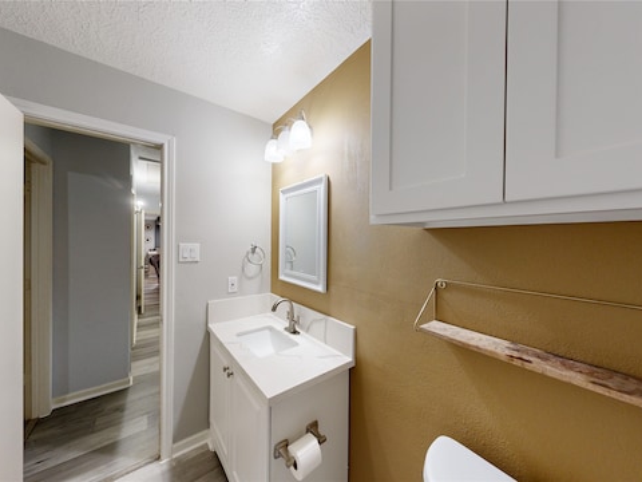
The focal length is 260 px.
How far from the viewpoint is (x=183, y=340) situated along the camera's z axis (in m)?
1.60

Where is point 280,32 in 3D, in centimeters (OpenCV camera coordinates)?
(-19, -92, 112)

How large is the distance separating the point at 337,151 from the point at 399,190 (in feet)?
2.37

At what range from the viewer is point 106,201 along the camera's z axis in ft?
6.99

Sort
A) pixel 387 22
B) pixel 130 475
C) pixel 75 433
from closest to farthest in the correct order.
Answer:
pixel 387 22, pixel 130 475, pixel 75 433

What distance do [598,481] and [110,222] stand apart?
9.98ft

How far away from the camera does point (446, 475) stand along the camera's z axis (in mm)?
754

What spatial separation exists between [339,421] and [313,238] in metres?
0.93

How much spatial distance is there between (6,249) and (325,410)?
1.49m

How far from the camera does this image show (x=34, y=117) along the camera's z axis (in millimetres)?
1173

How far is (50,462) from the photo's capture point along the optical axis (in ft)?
4.78

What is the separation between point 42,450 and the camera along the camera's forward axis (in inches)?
60.3

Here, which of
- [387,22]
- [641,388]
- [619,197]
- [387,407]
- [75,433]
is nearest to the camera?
[619,197]

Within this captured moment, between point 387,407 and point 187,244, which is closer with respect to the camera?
point 387,407

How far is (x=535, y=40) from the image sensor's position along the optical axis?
479mm

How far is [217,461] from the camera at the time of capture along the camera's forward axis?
61.1 inches

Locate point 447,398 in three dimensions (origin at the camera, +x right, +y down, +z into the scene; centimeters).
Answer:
(45, 56, 93)

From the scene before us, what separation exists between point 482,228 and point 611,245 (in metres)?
0.28

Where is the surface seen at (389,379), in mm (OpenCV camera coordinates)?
(287, 591, 1105)

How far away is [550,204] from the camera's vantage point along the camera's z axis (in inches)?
19.1

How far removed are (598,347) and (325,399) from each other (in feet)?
3.15

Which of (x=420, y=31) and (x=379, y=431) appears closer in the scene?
(x=420, y=31)

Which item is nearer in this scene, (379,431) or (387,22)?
(387,22)
